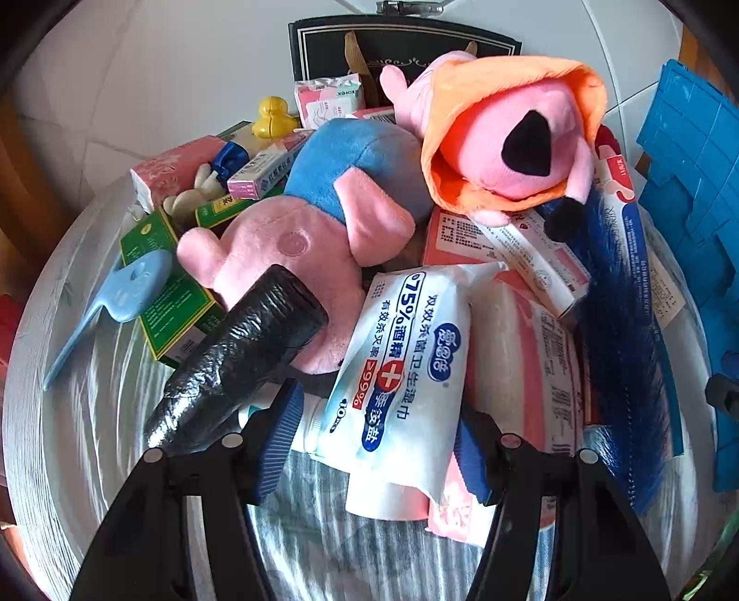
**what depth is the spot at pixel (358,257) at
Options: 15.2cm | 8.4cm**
15.2cm

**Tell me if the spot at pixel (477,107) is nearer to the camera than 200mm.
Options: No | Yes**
Yes

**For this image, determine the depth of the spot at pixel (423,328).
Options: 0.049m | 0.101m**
0.101m

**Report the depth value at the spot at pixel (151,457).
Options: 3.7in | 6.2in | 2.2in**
2.2in

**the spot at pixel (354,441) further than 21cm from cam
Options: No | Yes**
No

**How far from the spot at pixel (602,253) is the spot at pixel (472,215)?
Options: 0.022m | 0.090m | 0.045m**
0.090m

